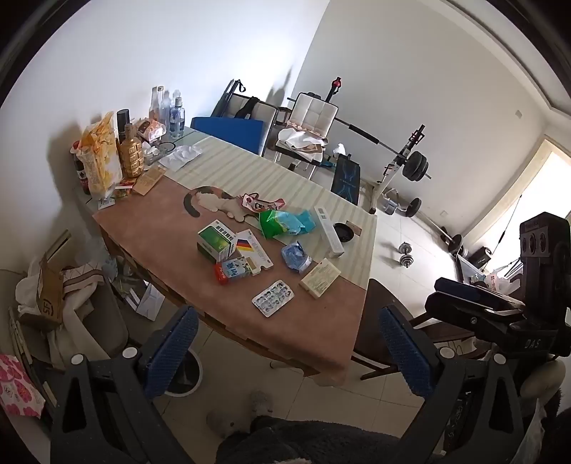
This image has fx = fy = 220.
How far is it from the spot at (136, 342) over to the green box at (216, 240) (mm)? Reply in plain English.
The segment joining the spot at (136, 342) and the green box at (216, 240) has a length of 690 millimeters.
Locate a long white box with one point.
(329, 231)
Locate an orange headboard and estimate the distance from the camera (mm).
I don't see an orange headboard.
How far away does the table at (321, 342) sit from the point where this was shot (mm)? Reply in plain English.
From where the picture was taken, the table at (321, 342) is about 551 millimeters away.
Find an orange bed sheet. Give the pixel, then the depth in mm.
The camera can't see the orange bed sheet from here.
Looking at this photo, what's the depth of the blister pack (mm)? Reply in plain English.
The camera is separated from the blister pack by 589 millimeters.
